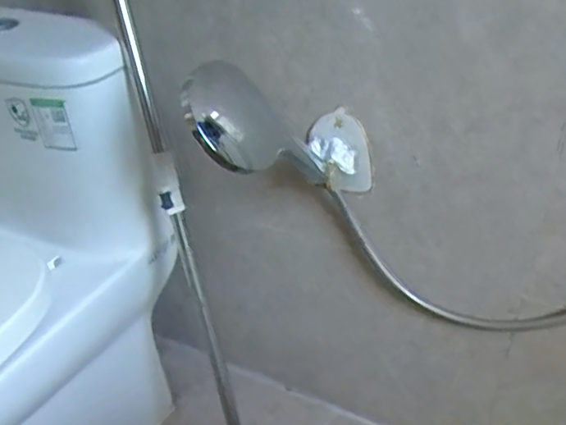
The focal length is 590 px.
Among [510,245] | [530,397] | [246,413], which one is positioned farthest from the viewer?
[246,413]

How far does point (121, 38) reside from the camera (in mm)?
755

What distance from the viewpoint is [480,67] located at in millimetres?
619

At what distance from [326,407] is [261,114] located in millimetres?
605

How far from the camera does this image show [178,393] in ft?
3.464

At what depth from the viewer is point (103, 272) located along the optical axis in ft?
2.498

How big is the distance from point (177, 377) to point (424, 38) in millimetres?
761

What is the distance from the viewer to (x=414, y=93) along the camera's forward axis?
665 millimetres

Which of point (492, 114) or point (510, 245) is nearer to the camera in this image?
point (492, 114)

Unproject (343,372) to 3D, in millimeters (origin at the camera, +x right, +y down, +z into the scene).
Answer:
(103, 273, 997)

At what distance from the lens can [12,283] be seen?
84.8 centimetres

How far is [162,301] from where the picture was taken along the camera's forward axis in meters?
1.061

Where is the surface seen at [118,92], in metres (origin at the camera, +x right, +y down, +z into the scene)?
(-0.211, -0.154, 0.750)

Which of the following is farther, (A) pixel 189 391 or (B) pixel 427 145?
(A) pixel 189 391

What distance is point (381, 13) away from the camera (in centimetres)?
63.9

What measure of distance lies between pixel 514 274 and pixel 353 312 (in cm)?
26.7

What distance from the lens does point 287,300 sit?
0.960 metres

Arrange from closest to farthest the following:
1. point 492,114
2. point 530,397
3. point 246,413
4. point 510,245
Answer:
point 492,114 < point 510,245 < point 530,397 < point 246,413

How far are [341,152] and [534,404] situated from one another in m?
0.454

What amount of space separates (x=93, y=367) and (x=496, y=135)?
0.595 m

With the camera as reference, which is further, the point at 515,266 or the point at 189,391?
the point at 189,391

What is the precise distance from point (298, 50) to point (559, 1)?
30.5 centimetres

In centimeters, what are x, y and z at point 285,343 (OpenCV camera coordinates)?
(0.5, 22.8, 102.2)
